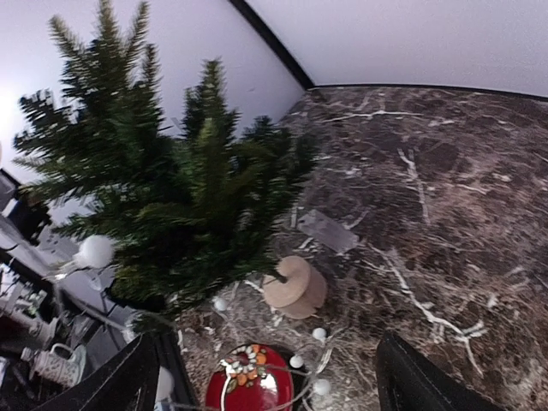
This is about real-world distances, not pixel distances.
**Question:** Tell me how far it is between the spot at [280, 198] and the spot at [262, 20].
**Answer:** About 713 millimetres.

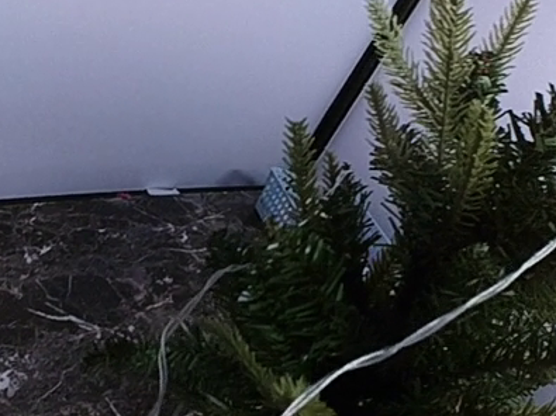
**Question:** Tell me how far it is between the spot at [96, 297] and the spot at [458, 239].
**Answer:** About 415 millimetres.

